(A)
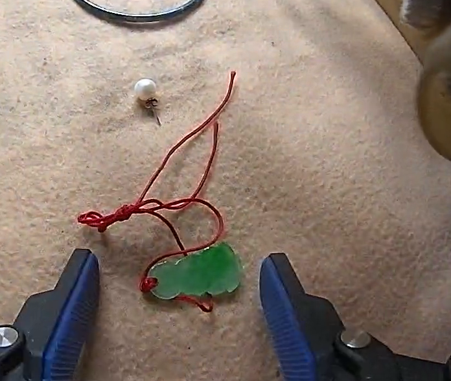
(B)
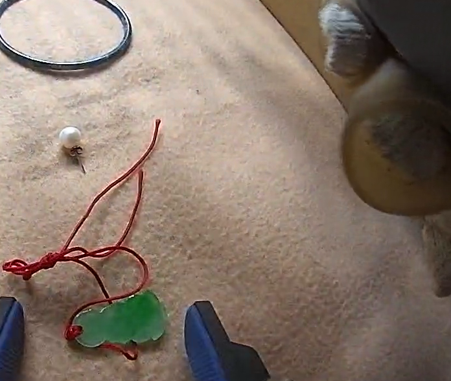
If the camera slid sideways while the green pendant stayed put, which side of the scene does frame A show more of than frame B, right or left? Left.
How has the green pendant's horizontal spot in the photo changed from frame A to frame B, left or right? Left.
